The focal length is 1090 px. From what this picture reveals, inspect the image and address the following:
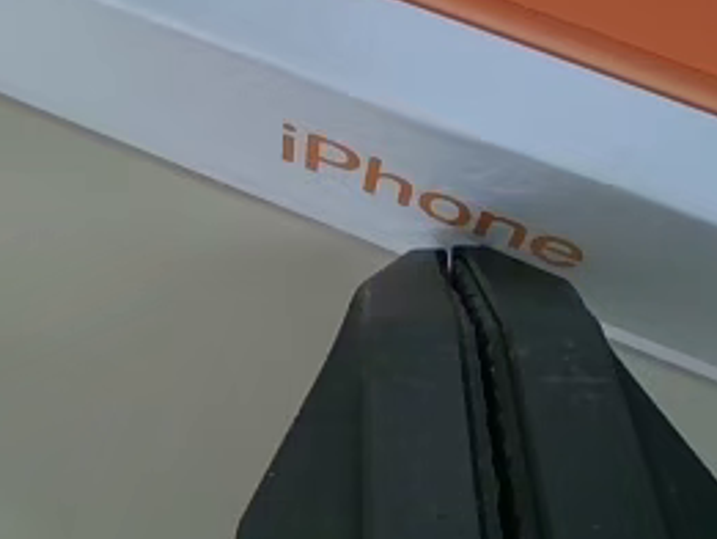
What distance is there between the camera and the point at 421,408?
0.068 meters

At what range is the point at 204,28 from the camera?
0.085 m

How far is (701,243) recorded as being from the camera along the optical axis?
8.5 centimetres

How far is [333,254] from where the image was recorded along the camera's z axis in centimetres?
10.7

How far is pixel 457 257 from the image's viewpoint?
0.288ft

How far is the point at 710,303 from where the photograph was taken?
0.307 feet

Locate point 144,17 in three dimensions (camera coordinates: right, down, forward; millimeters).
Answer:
(-17, -20, 85)

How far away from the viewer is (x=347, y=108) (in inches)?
3.37

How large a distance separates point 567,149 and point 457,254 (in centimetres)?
1.2

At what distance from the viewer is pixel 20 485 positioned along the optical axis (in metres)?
0.098

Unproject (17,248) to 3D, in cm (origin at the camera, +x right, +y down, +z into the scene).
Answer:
(-3.3, -0.2, 10.6)

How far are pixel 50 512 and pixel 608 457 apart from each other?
5.3cm

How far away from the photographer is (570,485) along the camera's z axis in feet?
0.211

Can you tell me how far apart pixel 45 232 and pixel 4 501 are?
0.026 metres

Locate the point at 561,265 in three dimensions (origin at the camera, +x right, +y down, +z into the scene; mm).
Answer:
(18, 0, 97)
